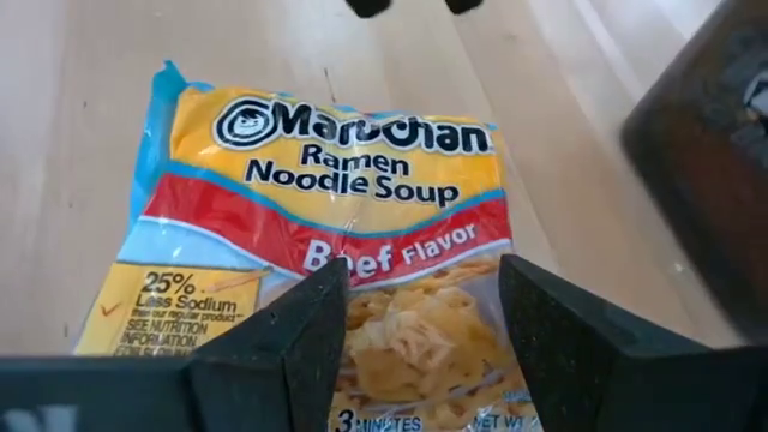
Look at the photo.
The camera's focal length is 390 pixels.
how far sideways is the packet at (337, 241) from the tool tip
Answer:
2.4 cm left
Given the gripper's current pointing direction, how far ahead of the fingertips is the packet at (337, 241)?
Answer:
0.6 cm
